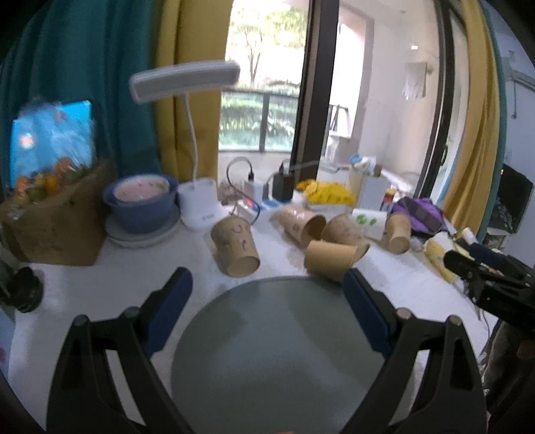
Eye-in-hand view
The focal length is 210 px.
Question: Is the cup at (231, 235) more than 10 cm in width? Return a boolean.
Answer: False

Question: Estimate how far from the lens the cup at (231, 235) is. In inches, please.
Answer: 12 in from the camera.

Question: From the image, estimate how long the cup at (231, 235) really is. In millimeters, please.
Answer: That's around 100 mm.

